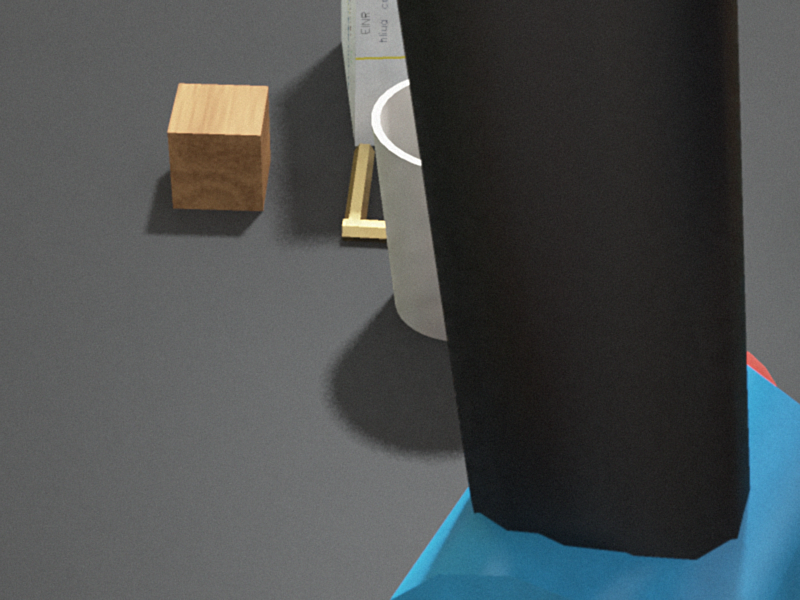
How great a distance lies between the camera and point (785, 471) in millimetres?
389

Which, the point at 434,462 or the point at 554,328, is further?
the point at 434,462

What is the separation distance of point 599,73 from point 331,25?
1.914 ft

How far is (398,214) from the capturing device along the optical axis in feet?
2.077

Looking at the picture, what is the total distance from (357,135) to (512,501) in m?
0.432

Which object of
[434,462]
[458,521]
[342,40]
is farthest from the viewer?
[342,40]

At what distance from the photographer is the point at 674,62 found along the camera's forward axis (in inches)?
11.57

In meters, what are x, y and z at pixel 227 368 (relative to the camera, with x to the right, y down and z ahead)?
(-0.067, 0.027, 0.650)

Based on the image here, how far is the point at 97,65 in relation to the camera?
82.4 centimetres

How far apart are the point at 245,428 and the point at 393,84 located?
201 millimetres

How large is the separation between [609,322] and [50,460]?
13.33 inches

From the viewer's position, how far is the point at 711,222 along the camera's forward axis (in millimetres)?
319

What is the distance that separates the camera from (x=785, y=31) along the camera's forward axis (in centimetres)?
86.6

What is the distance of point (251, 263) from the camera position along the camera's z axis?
27.66 inches

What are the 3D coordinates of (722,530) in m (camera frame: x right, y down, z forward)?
(0.070, 0.050, 0.362)

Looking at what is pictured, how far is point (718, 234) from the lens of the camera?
12.68 inches

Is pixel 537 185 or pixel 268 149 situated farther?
pixel 268 149
